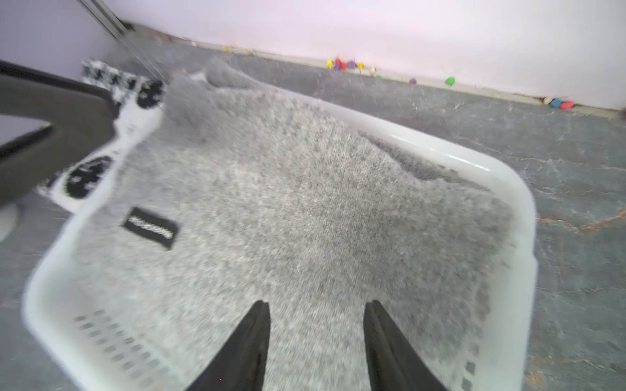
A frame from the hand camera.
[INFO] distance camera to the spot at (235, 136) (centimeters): 17.7
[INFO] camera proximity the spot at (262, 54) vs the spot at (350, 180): spot at (350, 180)
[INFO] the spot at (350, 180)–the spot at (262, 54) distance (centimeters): 34.1
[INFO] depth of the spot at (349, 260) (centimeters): 16.1
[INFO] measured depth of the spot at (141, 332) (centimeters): 16.5
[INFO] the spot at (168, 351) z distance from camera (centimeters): 15.8
